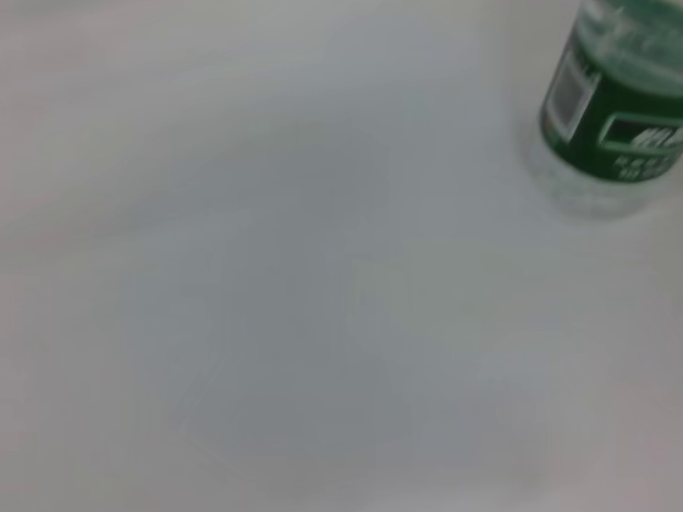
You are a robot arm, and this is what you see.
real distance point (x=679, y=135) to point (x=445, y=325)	4 inches
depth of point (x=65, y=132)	13 inches
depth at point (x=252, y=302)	12 inches
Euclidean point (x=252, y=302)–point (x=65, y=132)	5 inches
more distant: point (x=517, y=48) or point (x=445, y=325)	Point (x=517, y=48)
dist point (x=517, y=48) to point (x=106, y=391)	10 inches
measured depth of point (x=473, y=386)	11 inches
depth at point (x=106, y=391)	11 inches
